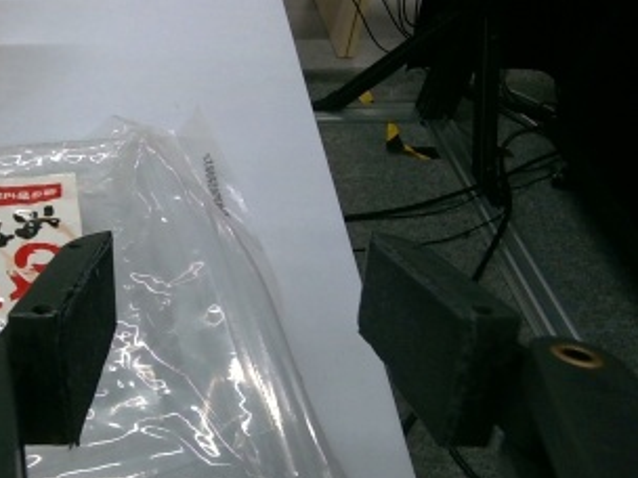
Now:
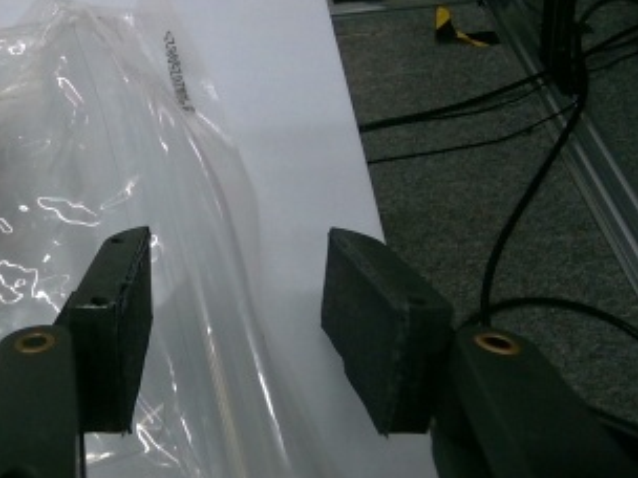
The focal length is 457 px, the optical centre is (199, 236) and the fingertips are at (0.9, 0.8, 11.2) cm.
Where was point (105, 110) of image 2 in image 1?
[170, 209]
